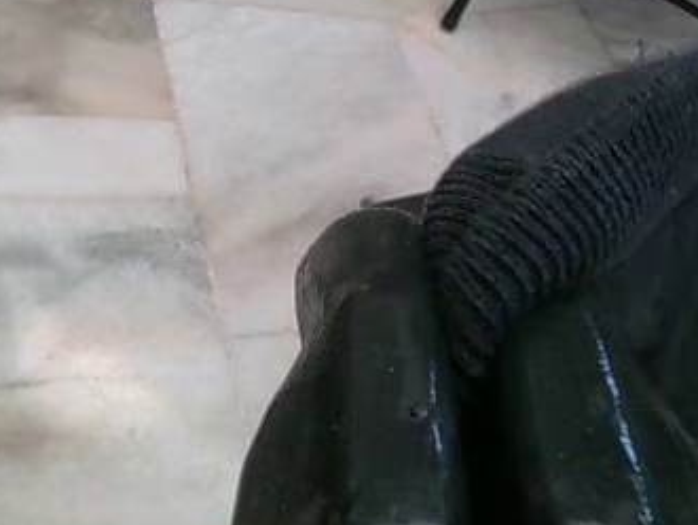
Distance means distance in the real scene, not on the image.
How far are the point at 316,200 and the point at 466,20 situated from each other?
0.42 m

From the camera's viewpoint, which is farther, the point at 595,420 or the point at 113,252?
the point at 113,252

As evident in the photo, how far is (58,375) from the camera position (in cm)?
88.5

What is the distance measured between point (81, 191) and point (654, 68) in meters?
0.98

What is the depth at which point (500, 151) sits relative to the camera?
0.08m

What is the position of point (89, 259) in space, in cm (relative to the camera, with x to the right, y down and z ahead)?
(-28.6, -0.5, 95.7)

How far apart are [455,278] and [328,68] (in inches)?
44.36

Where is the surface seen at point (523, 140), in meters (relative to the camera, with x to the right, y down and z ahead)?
(0.016, -0.011, 0.079)

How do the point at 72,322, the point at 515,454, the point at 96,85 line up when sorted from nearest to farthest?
1. the point at 515,454
2. the point at 72,322
3. the point at 96,85

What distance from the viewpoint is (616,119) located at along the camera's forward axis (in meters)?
0.08

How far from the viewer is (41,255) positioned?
3.122ft

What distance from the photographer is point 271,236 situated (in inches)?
39.69

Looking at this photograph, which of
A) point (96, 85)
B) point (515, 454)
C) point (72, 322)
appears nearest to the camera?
point (515, 454)

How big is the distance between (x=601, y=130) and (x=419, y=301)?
2.4 cm

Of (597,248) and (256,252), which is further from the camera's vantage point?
(256,252)

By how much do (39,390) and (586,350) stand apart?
878mm

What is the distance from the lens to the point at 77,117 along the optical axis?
3.464ft

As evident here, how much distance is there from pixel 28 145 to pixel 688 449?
3.455 ft

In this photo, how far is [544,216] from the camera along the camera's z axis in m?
0.07

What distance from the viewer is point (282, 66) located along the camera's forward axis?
3.790ft

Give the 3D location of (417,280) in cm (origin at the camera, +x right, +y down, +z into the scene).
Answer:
(0.6, 0.1, 7.4)

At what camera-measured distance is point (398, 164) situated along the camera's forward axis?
1.09m
